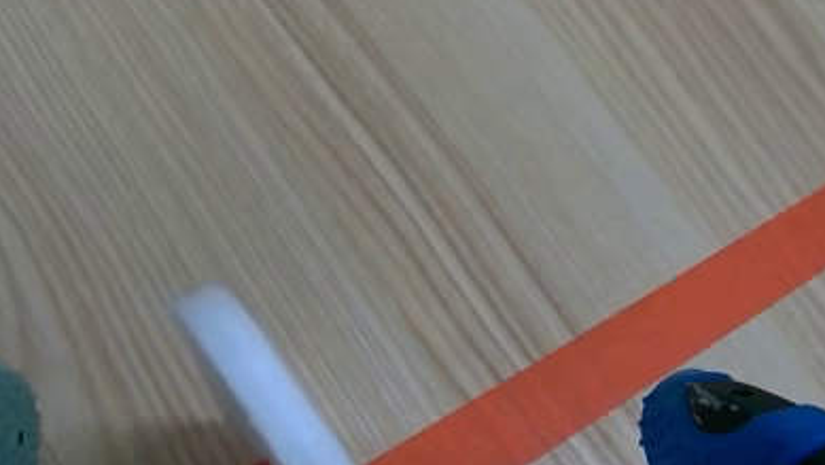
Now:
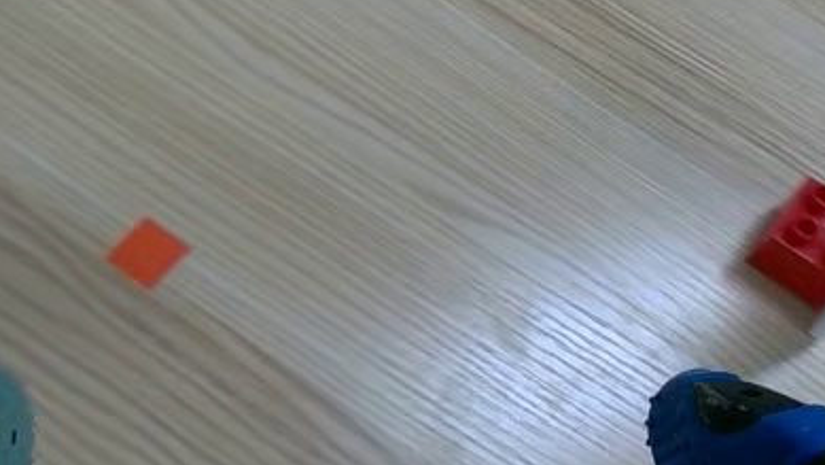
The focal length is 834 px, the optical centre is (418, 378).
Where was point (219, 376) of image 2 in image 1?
out of view
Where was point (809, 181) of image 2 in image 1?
out of view
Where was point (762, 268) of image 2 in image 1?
out of view
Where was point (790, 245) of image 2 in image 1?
out of view
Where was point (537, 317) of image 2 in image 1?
out of view
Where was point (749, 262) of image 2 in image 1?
out of view
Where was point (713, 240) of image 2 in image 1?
out of view
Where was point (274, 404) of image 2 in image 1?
out of view
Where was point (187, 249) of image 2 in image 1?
out of view
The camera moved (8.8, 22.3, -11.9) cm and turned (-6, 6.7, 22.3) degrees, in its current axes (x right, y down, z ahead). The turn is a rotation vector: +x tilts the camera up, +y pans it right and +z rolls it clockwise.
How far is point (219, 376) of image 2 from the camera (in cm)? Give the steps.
Match in image 1: out of view, so can't triangulate
Depth by eye ≈ 26.8 cm
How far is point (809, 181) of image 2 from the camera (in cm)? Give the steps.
Match in image 1: out of view, so can't triangulate
Depth by eye ≈ 30.5 cm
